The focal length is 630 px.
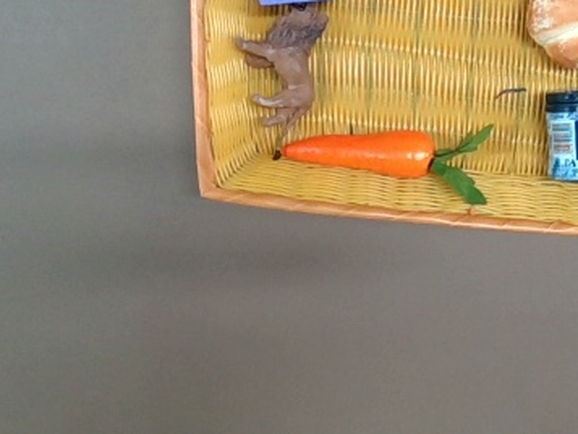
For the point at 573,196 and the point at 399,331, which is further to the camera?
the point at 399,331

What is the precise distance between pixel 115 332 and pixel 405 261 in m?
0.308

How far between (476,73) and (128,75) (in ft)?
1.047

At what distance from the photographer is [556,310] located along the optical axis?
590mm

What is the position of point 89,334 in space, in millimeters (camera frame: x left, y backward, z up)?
(202, -680, -122)

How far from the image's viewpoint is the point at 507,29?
0.535 metres

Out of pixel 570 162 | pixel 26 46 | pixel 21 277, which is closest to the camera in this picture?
pixel 570 162

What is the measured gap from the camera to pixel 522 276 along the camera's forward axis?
1.929ft

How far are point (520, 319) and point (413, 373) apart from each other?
0.401 feet

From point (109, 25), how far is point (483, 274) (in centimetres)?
41.8

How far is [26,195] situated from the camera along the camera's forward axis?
2.138 ft

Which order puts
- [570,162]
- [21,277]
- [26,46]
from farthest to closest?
[21,277]
[26,46]
[570,162]

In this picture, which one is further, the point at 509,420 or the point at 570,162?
the point at 509,420

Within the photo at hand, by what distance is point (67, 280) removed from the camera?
26.32 inches

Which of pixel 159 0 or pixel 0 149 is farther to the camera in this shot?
pixel 0 149

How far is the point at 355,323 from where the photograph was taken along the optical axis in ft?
2.063

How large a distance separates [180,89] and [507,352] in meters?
0.408

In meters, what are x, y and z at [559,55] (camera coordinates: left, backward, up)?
(-0.228, -0.504, 0.137)

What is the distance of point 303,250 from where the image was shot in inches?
24.37

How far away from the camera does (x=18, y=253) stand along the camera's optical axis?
0.669 meters

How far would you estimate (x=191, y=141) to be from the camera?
2.005 ft

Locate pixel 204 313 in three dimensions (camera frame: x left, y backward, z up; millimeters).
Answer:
(83, -653, -98)

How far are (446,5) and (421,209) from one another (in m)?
0.182
